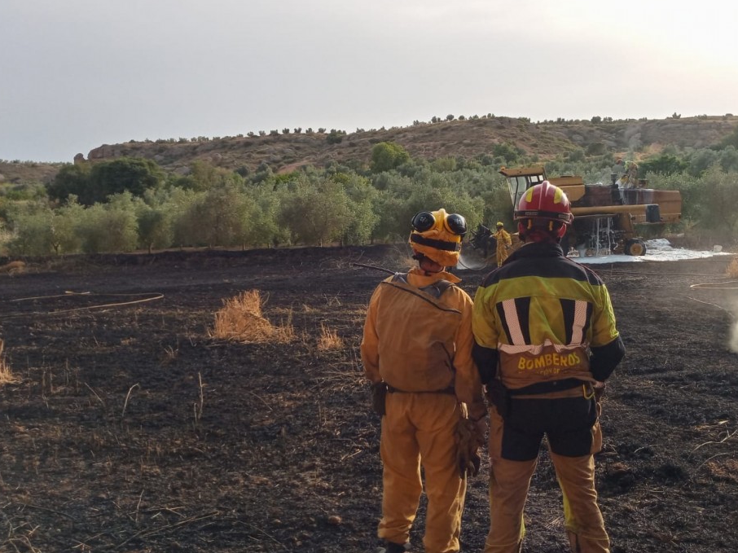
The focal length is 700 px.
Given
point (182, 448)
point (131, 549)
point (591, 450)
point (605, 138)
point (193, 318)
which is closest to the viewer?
point (591, 450)

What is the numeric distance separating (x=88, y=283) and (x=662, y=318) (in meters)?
15.3

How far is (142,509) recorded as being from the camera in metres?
4.70

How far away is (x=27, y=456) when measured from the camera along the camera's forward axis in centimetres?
583

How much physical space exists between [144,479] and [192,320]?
7148 millimetres

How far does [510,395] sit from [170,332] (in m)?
8.76

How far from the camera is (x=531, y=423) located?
3200mm

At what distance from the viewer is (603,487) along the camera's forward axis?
185 inches

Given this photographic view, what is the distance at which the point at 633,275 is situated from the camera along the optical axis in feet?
56.7

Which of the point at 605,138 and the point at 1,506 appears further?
the point at 605,138

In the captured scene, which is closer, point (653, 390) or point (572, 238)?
point (653, 390)

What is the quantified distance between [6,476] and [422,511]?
3.19m

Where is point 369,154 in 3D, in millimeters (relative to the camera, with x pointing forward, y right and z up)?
(69290, 62, 12155)

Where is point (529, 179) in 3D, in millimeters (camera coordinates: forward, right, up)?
(21292, 4934, 2987)

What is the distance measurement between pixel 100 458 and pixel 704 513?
450 centimetres

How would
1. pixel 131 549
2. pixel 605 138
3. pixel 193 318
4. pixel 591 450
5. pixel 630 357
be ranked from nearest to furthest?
pixel 591 450 < pixel 131 549 < pixel 630 357 < pixel 193 318 < pixel 605 138

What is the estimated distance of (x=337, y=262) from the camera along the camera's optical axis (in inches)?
893

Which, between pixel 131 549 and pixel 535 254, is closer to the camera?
pixel 535 254

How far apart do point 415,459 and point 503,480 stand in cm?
52

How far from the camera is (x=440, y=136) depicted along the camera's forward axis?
73.9 metres

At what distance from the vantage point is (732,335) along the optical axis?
9174 millimetres

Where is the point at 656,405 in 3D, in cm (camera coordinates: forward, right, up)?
(641, 268, -120)

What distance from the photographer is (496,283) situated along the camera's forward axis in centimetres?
326
